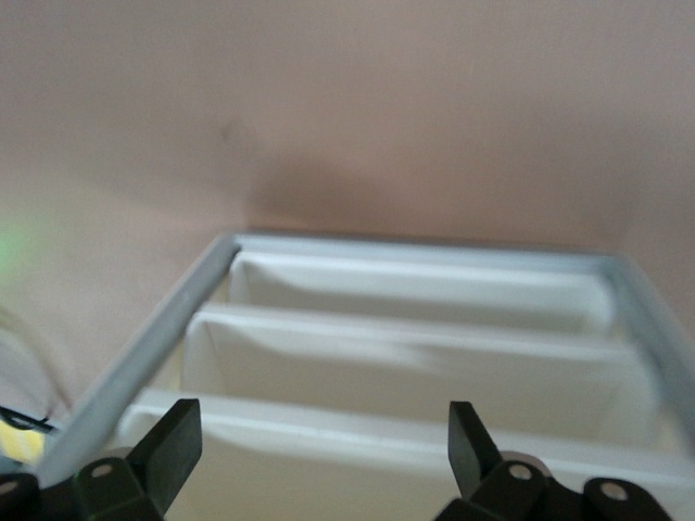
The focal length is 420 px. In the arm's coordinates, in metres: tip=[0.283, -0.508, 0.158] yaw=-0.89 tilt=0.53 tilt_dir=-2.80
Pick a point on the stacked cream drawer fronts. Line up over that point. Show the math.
Stacked cream drawer fronts: pixel (413, 364)
Going straight down, the gripper lands at: (379, 224)
Error right in the image ≈ 0.031 m
Error up in the image ≈ -0.042 m
Image right, in the arm's axes = (cos(yaw), sin(yaw)) = (cos(-0.89), sin(-0.89)) = (0.629, -0.777)
Image up, in the arm's axes = (-sin(yaw), cos(yaw)) = (0.777, 0.629)
Move = error right × image right + error up × image up = 0.031 × (0.629, -0.777) + (-0.042) × (0.777, 0.629) = (-0.013, -0.051) m
Goal = tip + move = (0.283, -0.508) + (-0.013, -0.051) = (0.270, -0.559) m
Distance to move = √((-0.013)² + (-0.051)²) = 0.053 m
Already lined up (within 0.02 m)? 0.053 ≥ 0.02, so no
